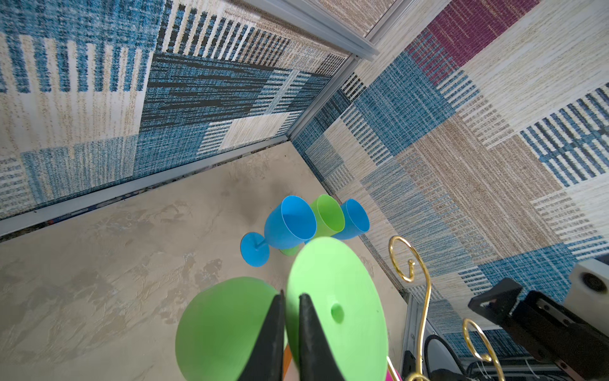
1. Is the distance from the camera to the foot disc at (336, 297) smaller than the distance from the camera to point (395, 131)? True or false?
True
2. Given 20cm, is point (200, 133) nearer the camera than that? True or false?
False
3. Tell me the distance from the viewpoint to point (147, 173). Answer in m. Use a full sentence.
From the lens, point (147, 173) is about 0.454m away.
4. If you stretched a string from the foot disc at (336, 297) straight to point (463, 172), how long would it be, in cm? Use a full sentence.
The 3D distance between the foot disc at (336, 297) and point (463, 172) comes to 67.5cm.
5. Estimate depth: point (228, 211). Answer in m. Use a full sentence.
Seen from the camera, point (228, 211) lies at a depth of 0.502m.
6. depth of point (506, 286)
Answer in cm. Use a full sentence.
The z-distance from the camera to point (506, 286) is 29.9cm.
